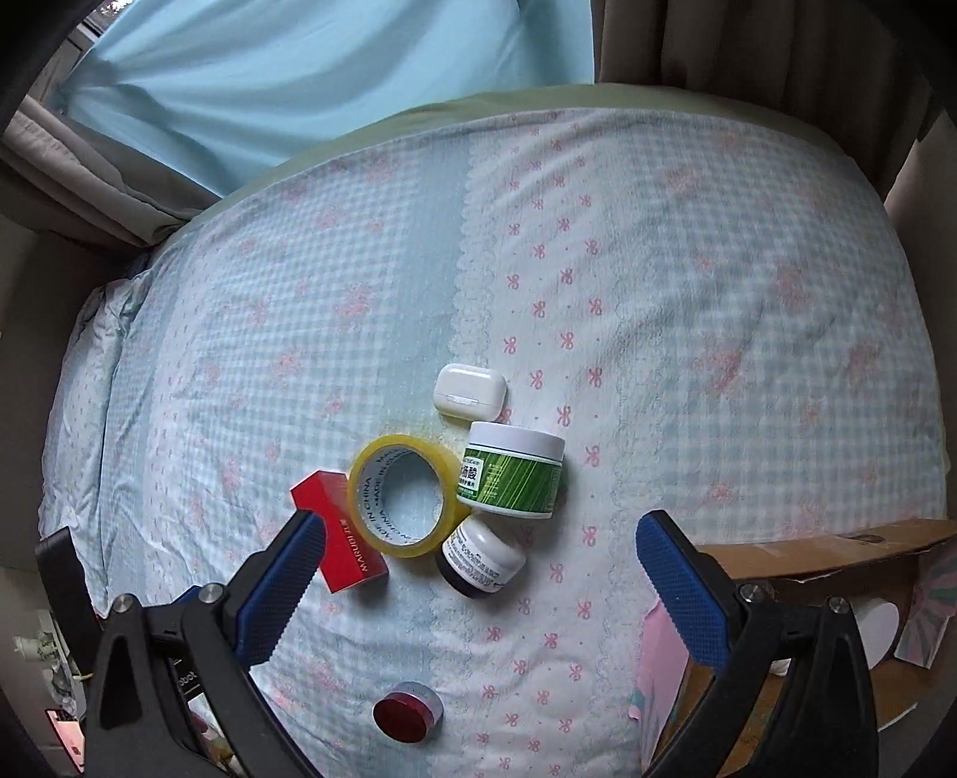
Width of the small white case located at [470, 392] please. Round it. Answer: Edge to edge, the small white case located at [470, 392] spans 6 cm.
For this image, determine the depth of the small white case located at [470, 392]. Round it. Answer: Seen from the camera, the small white case located at [470, 392] lies at a depth of 28 cm.
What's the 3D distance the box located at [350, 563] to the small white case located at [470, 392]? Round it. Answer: Between the box located at [350, 563] and the small white case located at [470, 392], the distance is 17 cm.
